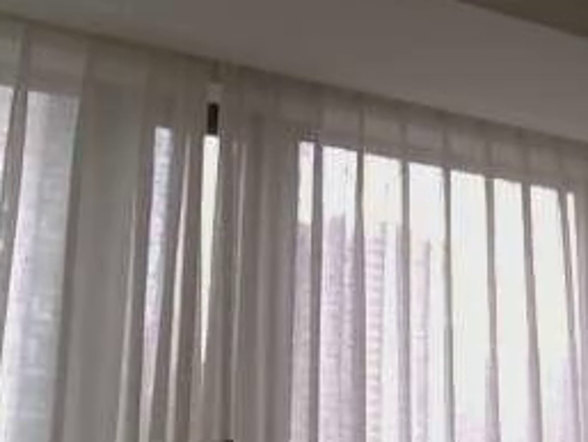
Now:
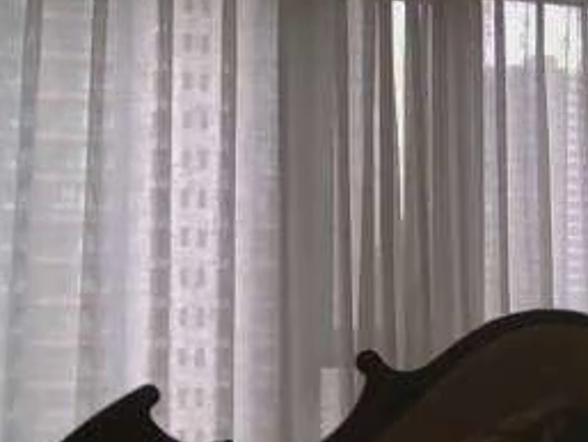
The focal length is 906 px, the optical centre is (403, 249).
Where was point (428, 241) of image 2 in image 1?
[231, 401]
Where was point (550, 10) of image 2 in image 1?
[371, 160]
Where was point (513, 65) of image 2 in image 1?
[331, 214]
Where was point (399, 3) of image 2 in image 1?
[212, 139]
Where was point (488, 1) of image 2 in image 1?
[307, 145]
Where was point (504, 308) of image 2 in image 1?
out of view
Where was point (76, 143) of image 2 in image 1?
out of view
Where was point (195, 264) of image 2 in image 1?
out of view
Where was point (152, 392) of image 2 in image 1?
out of view
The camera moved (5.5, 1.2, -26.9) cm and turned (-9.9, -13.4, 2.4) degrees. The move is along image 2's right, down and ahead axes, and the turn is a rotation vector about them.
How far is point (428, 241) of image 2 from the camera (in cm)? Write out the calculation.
In image 1: (231, 401)
Lens distortion: small
With the camera's turn undone = (231, 401) rotated by (9.9, 13.4, -2.4) degrees = (449, 244)
Shift in x = 449 - 428 = 21 px
Pixels from centre = 449 - 403 = 46 px
Depth = (focal length × move right - pixels from centre × move ahead) / shift = (906 × 5.5 - 46 × (-26.9)) / 21 = (4983 - (-1237.4)) / 21 = 6220.4 / 21 = 296.2 cm
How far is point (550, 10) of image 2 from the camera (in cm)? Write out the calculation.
In image 1: (371, 160)
Lens distortion: small
With the camera's turn undone = (371, 160) rotated by (9.9, 13.4, -2.4) degrees = (581, -10)
Shift in x = 581 - 550 = 31 px
Pixels from centre = 581 - 403 = 178 px
Depth = (focal length × move right - pixels from centre × move ahead) / shift = (906 × 5.5 - 178 × (-26.9)) / 31 = (4983 - (-4788.2)) / 31 = 9771.2 / 31 = 315.2 cm
